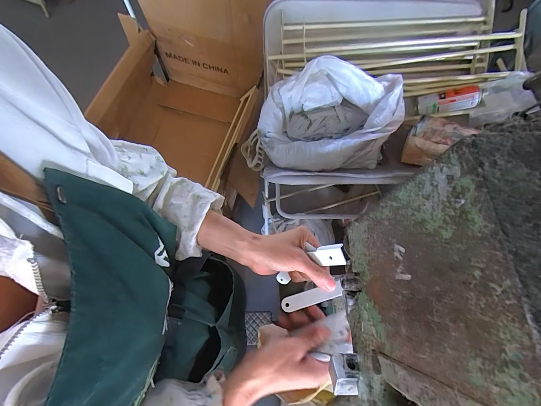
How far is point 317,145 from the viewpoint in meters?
0.642

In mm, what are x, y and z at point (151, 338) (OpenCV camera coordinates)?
(-110, 126, 237)

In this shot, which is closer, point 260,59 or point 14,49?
point 14,49

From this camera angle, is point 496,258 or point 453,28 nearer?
point 496,258

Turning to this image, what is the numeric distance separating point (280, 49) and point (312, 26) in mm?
124

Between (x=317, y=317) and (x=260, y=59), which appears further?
(x=260, y=59)

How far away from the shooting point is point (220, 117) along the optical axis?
67.22 inches

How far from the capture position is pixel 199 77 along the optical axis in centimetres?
150.8

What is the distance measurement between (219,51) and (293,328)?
4.400ft

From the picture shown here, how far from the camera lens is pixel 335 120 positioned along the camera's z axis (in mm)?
776

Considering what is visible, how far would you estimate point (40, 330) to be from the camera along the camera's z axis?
0.483ft

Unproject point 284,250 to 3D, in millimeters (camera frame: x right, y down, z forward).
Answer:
(18, 60, 318)

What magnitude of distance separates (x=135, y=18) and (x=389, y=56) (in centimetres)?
119.8

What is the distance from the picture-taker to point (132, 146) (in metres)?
0.358

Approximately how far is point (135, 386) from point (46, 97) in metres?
0.246

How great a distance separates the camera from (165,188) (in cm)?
35.6

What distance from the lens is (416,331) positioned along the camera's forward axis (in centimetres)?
10.9

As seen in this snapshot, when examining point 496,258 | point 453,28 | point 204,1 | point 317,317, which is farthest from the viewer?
point 204,1

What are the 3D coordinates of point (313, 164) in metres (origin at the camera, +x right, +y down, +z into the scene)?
(0.110, -0.097, 0.649)

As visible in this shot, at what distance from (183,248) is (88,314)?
193 mm

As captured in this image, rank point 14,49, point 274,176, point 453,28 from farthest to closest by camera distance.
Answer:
point 453,28 > point 274,176 > point 14,49

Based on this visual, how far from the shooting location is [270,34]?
34.58 inches

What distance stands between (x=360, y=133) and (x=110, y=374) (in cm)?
65.8
